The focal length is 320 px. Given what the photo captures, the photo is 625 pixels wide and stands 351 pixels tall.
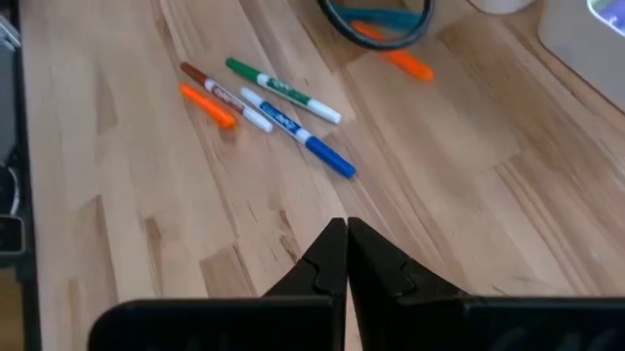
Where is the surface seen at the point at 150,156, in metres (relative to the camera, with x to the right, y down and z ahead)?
(-0.168, -0.020, 0.317)

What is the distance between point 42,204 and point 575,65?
0.509 metres

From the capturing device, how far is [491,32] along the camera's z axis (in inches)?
9.51

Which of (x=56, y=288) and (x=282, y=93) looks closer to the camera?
(x=282, y=93)

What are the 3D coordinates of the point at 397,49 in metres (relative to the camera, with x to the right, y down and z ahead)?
(0.066, -0.105, 0.261)

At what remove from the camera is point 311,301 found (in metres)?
0.035

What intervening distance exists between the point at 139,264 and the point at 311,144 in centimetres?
19.1

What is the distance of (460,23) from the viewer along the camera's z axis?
25.2 cm

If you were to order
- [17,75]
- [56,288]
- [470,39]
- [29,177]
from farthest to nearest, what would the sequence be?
1. [17,75]
2. [29,177]
3. [56,288]
4. [470,39]

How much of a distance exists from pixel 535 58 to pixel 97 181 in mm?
414

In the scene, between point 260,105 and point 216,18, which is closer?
point 260,105

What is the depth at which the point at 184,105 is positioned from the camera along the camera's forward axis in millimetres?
321

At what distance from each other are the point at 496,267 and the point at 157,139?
316 millimetres

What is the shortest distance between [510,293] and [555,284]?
0.025 meters

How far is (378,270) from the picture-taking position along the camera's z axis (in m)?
0.068

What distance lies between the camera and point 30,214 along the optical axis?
34.4cm

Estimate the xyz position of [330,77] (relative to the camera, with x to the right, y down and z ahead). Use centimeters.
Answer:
(1.1, -8.6, 27.6)

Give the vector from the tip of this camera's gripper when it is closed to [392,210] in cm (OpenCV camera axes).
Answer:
(4.3, 0.6, 11.9)

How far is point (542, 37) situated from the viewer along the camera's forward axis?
223 millimetres

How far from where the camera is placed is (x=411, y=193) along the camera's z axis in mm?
227

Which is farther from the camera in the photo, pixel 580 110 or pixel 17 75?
pixel 17 75

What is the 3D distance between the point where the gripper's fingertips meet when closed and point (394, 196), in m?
0.129

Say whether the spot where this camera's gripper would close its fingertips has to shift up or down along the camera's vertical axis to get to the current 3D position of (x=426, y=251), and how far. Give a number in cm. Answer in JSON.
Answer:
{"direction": "down", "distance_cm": 3.2}

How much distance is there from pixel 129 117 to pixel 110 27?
5.99 inches

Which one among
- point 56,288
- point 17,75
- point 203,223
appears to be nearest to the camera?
point 203,223

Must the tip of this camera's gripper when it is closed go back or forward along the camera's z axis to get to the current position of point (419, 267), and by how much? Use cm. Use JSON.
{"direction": "back", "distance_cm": 4.0}

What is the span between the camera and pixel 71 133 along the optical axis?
36.7 cm
